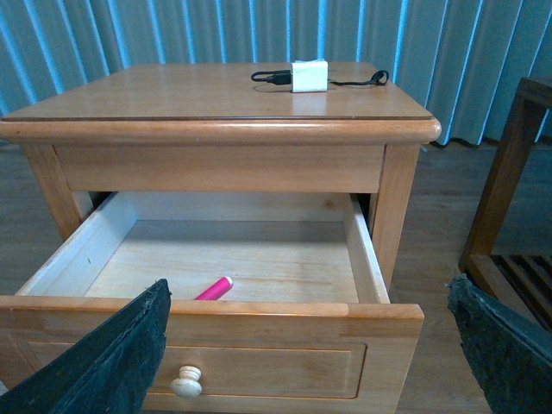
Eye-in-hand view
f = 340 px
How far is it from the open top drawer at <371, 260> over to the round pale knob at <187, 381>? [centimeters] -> 20.9 cm
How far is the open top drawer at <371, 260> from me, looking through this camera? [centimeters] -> 35.8 cm
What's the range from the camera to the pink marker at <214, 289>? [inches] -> 16.0 in
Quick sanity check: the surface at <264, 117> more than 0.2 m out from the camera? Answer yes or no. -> Yes
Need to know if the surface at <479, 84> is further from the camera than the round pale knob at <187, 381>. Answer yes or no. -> Yes
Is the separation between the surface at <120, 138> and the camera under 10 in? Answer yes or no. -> No
